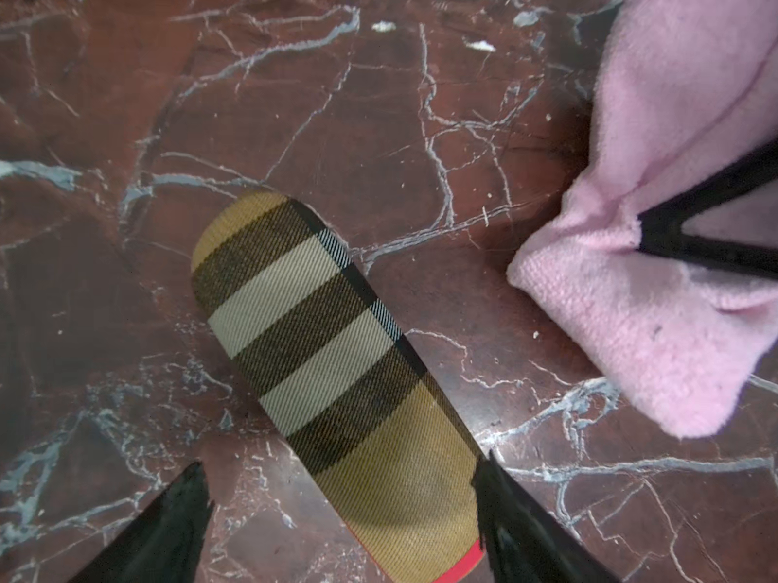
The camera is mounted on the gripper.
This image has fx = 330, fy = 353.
Q1. Estimate the left/right move needed to align the gripper with the fluffy pink cloth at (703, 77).
a) 149 mm to the left
b) 149 mm to the right
A1. b)

Q2. What's the along-axis gap between the gripper tips and the fluffy pink cloth?
a) 177 mm
b) 94 mm
A2. b)

